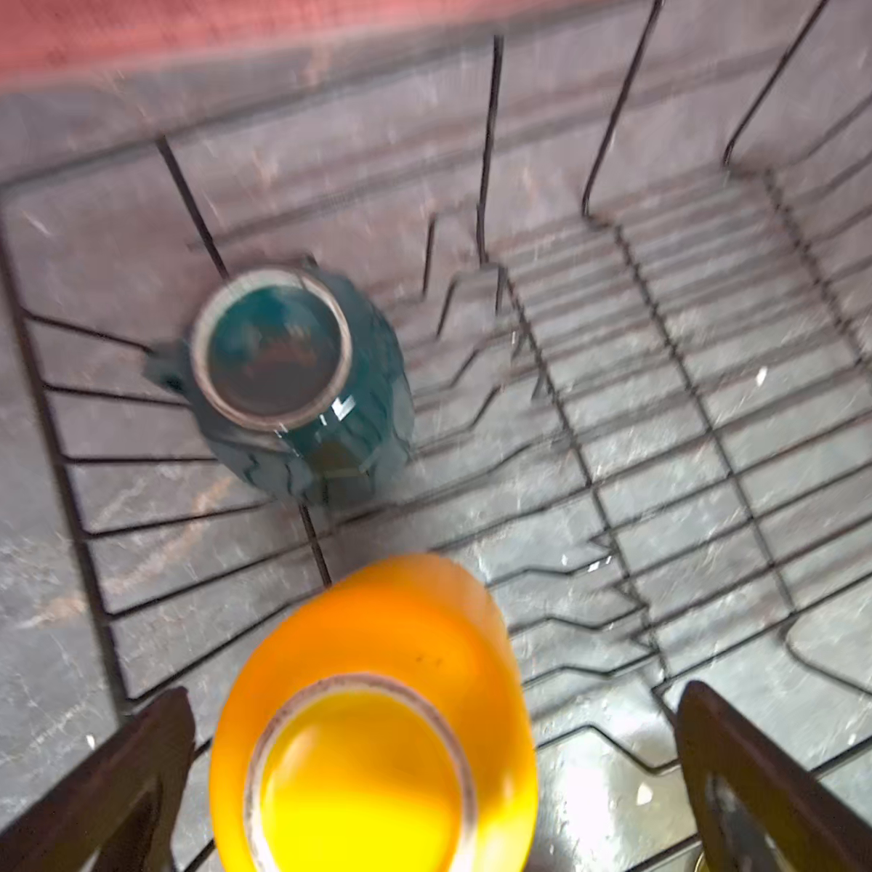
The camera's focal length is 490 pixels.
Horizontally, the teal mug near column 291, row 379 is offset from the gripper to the left.
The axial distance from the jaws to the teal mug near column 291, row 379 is 3 inches.
